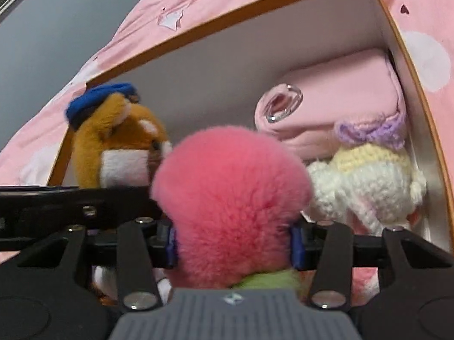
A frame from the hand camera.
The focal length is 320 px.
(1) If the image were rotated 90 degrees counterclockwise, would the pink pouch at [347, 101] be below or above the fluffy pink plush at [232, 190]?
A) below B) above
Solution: B) above
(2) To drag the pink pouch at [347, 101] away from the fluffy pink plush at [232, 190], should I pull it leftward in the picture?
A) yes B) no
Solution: B) no
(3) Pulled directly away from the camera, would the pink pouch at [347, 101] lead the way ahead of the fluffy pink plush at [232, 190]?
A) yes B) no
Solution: A) yes
